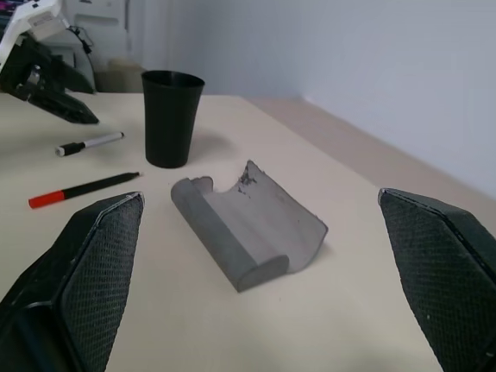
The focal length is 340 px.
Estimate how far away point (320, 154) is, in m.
0.62
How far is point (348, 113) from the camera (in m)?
0.76
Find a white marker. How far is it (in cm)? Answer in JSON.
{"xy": [66, 150], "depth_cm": 44.5}
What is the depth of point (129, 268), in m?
0.09
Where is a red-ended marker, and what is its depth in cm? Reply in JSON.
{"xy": [49, 198], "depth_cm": 35.6}
